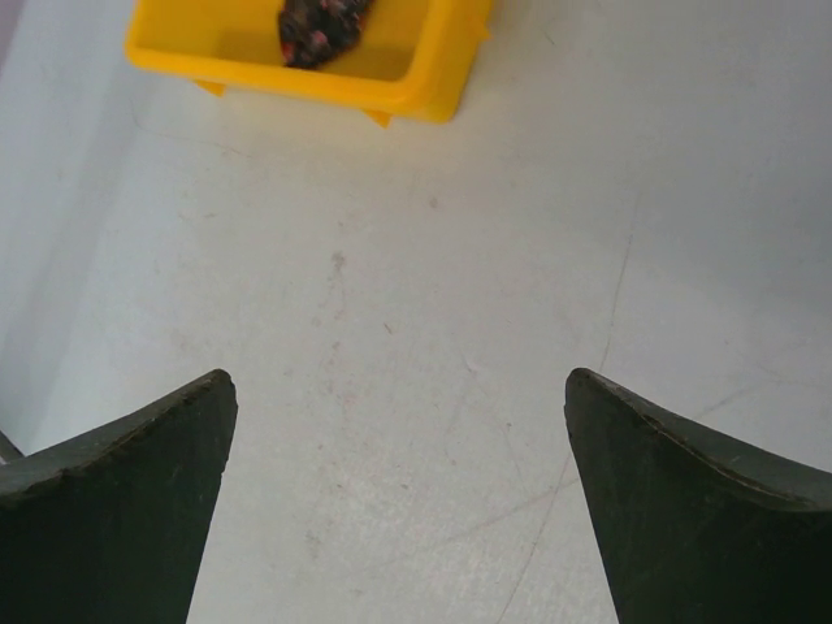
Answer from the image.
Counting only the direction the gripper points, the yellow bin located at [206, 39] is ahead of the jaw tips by 33.6 centimeters.
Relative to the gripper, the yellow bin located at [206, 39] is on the left.
